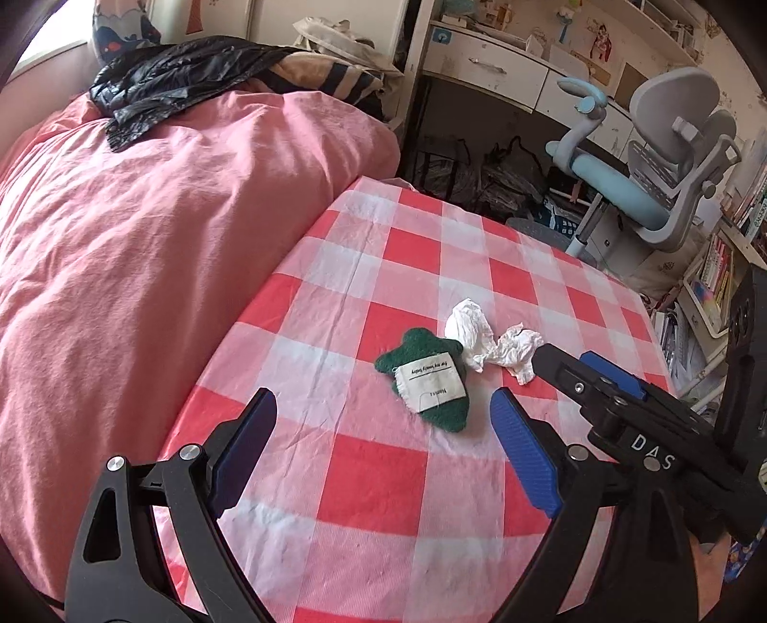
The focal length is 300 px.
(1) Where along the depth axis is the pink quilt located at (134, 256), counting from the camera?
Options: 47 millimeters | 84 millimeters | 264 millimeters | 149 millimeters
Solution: 149 millimeters
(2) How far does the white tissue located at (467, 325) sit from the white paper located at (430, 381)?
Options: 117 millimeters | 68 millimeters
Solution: 68 millimeters
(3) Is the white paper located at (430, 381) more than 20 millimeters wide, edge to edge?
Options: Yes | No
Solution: Yes
